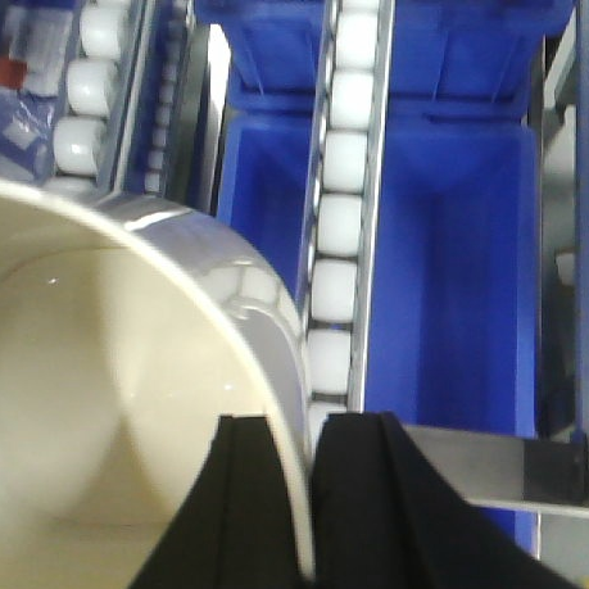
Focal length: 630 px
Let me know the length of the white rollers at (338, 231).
1.3 in
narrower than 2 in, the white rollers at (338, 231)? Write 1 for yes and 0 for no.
1
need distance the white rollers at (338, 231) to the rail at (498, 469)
5.9 in
